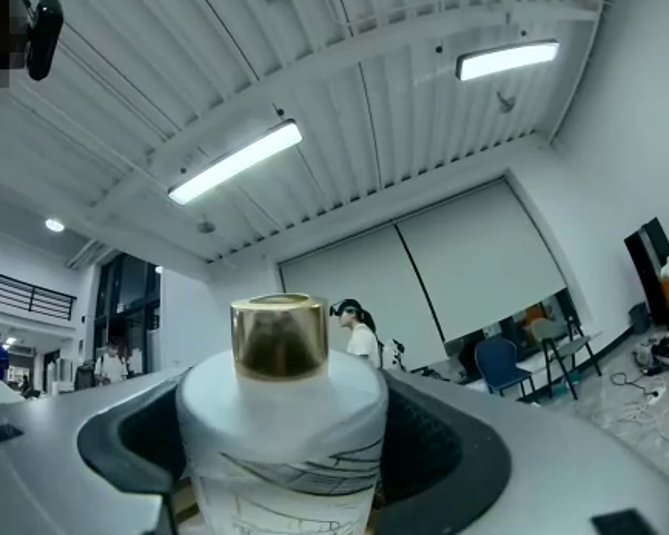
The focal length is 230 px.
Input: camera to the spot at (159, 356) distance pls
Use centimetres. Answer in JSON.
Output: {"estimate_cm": 359.0}
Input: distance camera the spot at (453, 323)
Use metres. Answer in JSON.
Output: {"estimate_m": 2.720}
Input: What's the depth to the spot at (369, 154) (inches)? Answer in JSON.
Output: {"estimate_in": 96.8}
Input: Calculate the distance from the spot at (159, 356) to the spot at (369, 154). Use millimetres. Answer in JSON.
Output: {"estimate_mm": 4979}
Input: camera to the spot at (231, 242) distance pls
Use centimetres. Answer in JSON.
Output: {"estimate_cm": 322.2}
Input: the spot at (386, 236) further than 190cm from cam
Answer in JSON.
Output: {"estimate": true}
